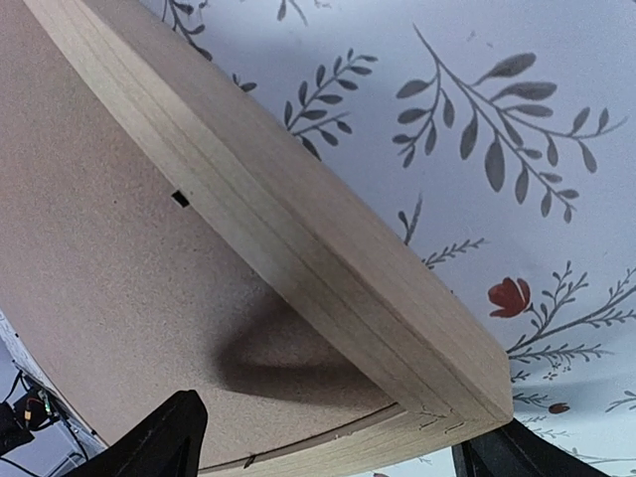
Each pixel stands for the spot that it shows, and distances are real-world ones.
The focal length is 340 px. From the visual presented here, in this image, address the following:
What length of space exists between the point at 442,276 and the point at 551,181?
0.117 ft

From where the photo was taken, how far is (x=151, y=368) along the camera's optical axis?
129 millimetres

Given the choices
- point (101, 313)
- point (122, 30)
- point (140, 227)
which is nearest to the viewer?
point (122, 30)

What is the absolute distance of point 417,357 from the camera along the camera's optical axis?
66 mm

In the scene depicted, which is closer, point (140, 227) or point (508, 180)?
point (508, 180)

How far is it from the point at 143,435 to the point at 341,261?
2.48 inches

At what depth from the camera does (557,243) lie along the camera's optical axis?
0.07 metres

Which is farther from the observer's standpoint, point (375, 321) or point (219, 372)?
point (219, 372)

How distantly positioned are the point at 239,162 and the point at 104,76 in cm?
4.6

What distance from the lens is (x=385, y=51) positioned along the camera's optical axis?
2.62 inches

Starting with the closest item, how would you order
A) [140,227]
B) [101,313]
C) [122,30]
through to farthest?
1. [122,30]
2. [140,227]
3. [101,313]

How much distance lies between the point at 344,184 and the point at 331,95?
2.2 centimetres

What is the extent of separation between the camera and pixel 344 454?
97mm

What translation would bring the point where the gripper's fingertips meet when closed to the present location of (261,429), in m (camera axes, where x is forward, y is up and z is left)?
(0.023, -0.022, 0.024)

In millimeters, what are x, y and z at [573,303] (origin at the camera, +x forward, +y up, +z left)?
(70, -17, -66)

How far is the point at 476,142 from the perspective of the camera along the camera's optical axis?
67 millimetres

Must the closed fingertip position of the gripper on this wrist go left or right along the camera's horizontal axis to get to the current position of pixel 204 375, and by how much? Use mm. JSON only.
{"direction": "left", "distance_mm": 44}

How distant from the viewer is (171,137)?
66 mm

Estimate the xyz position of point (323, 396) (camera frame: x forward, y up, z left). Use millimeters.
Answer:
(97, -49, -1)

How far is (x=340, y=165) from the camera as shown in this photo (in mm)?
81

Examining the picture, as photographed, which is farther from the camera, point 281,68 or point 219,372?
point 219,372

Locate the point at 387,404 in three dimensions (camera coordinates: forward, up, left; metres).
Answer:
(0.089, -0.049, -0.019)

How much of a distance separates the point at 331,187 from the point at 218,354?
69 millimetres

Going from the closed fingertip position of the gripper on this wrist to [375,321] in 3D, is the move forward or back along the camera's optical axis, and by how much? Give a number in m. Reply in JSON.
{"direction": "back", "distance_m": 0.027}

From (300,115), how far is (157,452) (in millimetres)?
90

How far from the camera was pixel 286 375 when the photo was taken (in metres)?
0.10

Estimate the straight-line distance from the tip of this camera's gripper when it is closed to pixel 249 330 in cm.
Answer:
3.3
